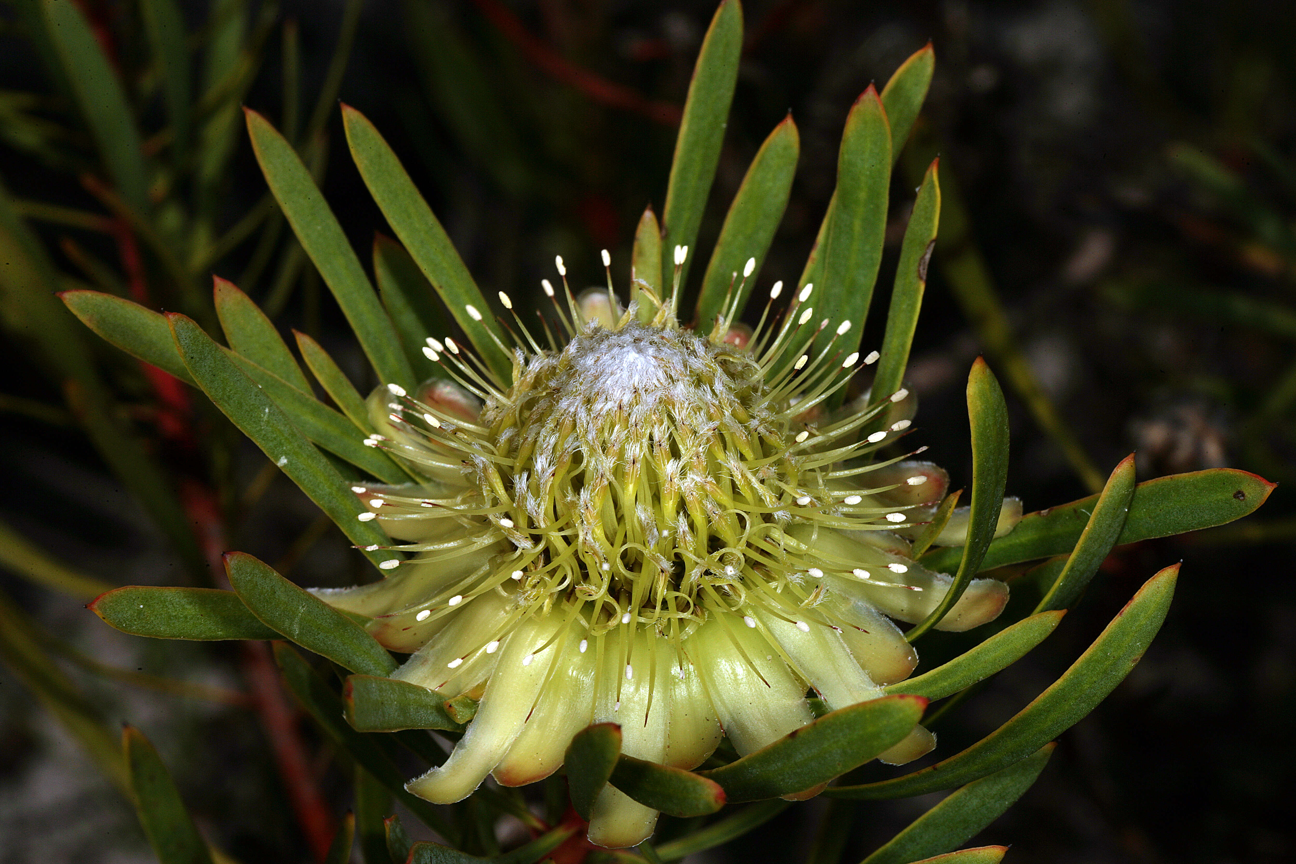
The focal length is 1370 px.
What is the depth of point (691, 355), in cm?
10.2
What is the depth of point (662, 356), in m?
0.101
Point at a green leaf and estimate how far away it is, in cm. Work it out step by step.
Location: (1139, 522)
Edges: (922, 564), (1274, 483)
Span in the image = √((1274 - 922)² + (564 - 483)²) = 361 px
True span ≈ 2.4 cm
Distance from the camera = focal length × true span / span in the image = 1370 × 2.4 / 361 = 9.1 cm
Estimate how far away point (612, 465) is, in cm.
10.0
